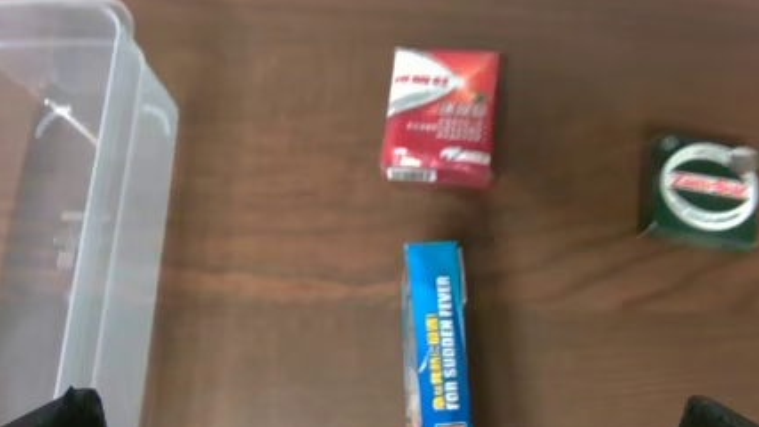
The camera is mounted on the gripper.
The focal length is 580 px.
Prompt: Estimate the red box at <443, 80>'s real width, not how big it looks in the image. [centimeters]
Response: 6.8 cm.

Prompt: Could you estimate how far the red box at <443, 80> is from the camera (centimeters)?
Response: 37.3 cm.

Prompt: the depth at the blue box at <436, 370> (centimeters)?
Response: 25.3 cm.

